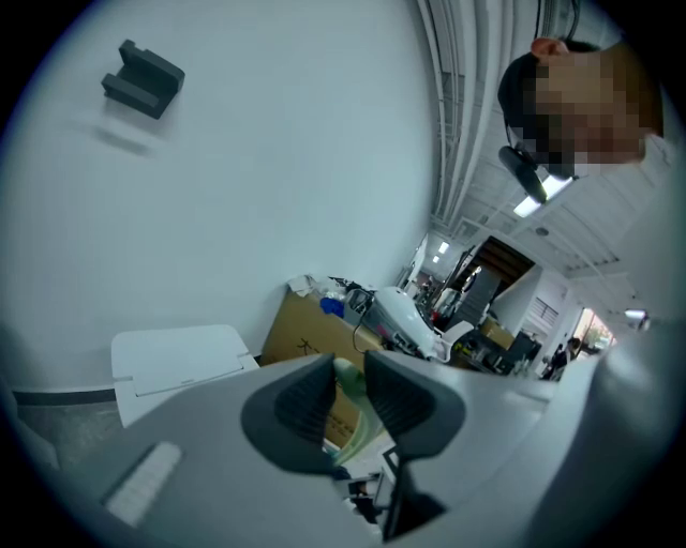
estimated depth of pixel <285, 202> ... 56.4 centimeters
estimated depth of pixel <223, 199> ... 38.3 centimeters
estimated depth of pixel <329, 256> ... 98.1 centimeters
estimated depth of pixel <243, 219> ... 46.8 centimeters
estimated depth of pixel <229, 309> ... 58.1 centimeters
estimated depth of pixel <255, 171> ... 41.4 centimeters
